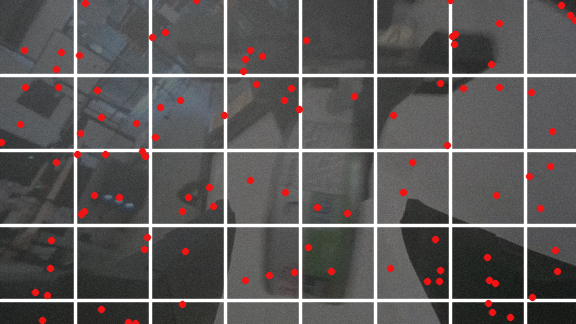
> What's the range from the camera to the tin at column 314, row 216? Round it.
10 cm
